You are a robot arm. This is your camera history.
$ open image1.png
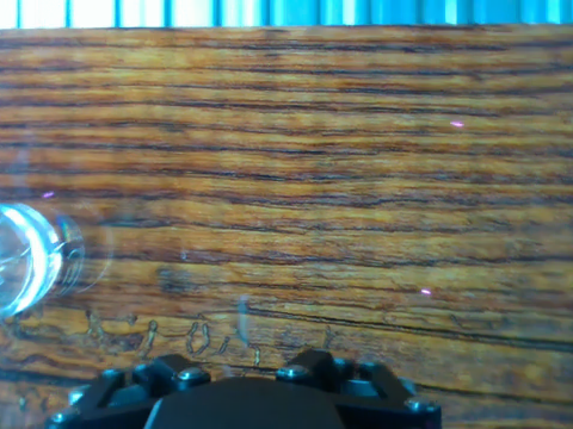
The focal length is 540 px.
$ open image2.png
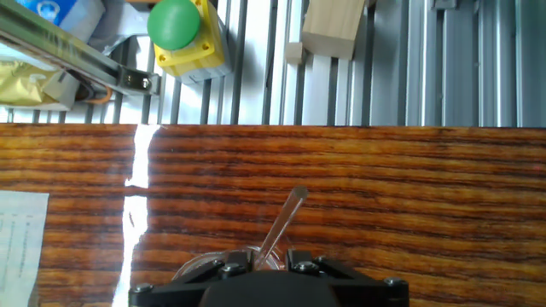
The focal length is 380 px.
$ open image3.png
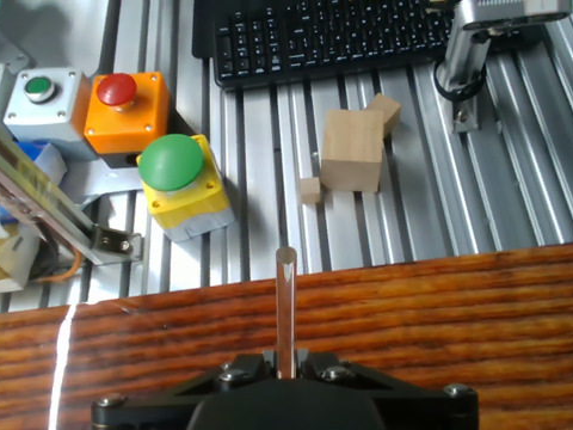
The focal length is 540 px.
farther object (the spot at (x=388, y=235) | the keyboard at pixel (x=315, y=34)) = The keyboard at pixel (x=315, y=34).
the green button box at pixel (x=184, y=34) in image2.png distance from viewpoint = 41.0 centimeters.
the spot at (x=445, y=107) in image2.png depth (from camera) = 43.6 centimeters.
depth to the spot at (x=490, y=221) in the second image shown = 40.6 centimeters.
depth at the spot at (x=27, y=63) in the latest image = 65.8 centimeters.
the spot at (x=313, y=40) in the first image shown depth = 42.3 centimeters.
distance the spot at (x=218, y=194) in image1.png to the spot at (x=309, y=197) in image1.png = 7.1 centimeters.
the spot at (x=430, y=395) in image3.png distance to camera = 12.4 centimeters.
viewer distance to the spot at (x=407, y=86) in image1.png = 42.4 centimeters.
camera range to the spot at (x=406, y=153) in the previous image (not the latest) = 43.3 centimeters.
